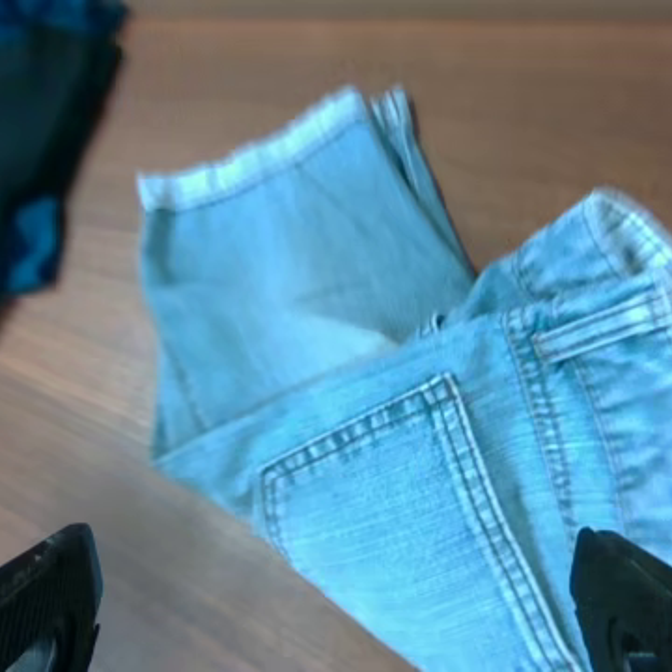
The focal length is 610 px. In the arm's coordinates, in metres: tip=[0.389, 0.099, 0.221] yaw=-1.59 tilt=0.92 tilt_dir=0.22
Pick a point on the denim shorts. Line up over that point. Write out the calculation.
Denim shorts: pixel (426, 413)
Going straight down, the gripper lands at: (482, 601)
Error right in the image: about -0.014 m
Error up in the image: about 0.075 m
Image right, in the arm's axes = (cos(yaw), sin(yaw)) = (cos(-1.59), sin(-1.59)) = (-0.019, -1.000)
Image up, in the arm's axes = (-sin(yaw), cos(yaw)) = (1.000, -0.019)
Move = error right * image right + error up * image up = -0.014 * (-0.019, -1.000) + 0.075 * (1.000, -0.019) = (0.075, 0.013) m
Target = tip + move = (0.389, 0.099) + (0.075, 0.013) = (0.464, 0.112) m
Distance to move = sqrt(0.075^2 + 0.013^2) = 0.076 m
Lined up to begin with (within 0.02 m)? 0.076 >= 0.02, so no
